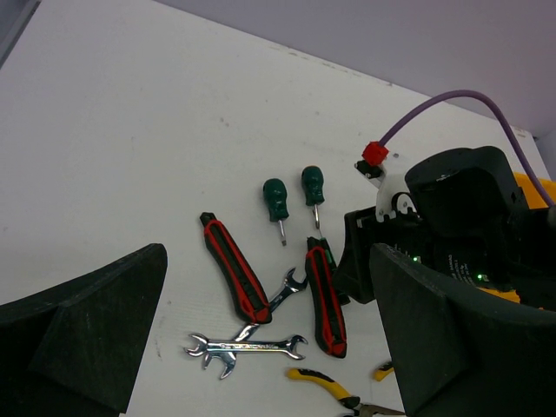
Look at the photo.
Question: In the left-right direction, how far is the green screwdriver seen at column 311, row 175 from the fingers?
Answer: Maybe 53 mm right.

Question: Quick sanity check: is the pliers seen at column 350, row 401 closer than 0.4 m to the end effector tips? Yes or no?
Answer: Yes

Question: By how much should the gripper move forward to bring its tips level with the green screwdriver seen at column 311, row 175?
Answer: That'd be 282 mm.

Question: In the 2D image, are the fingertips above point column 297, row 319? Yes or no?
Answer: Yes.

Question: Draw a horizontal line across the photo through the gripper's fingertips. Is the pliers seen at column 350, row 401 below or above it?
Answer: The pliers seen at column 350, row 401 appears below the gripper's fingertips in the photo.

